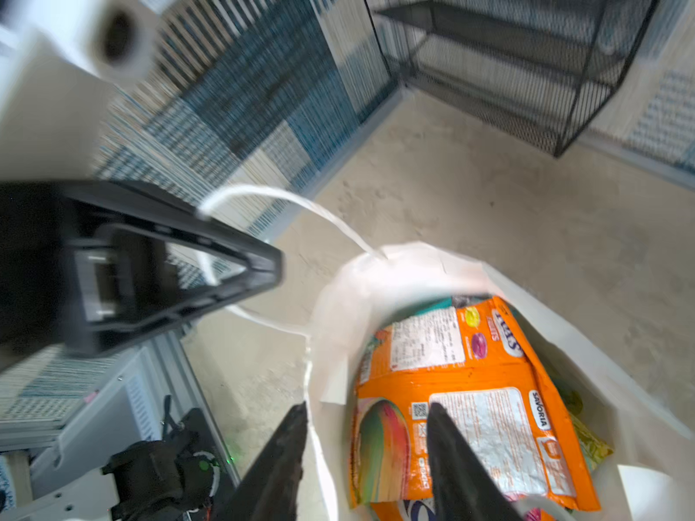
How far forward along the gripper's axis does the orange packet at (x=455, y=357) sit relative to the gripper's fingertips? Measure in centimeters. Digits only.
10.4

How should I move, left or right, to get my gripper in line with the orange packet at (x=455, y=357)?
right

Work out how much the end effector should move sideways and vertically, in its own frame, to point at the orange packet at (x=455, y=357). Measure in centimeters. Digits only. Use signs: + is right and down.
(7.0, 7.5)

